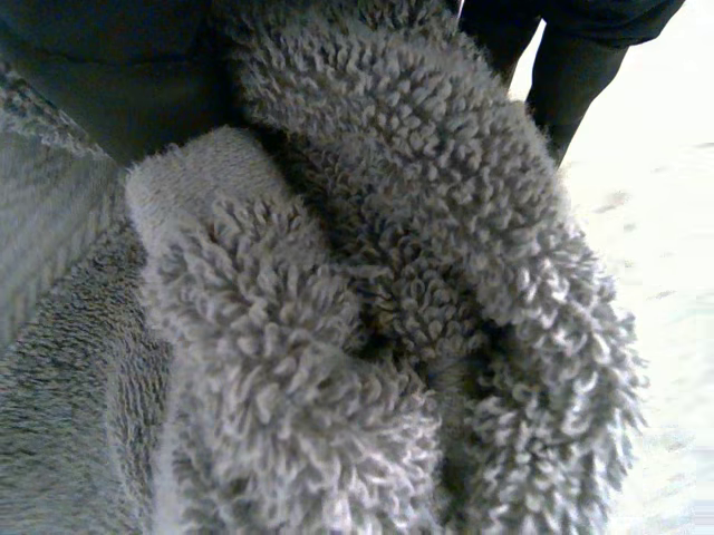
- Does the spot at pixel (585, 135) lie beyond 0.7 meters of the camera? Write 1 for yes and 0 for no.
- 0
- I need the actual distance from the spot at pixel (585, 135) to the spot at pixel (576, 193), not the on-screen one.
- 0.074 meters
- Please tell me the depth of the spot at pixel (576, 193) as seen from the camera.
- 0.495 meters
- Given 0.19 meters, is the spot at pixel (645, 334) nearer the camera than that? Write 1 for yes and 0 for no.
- 0
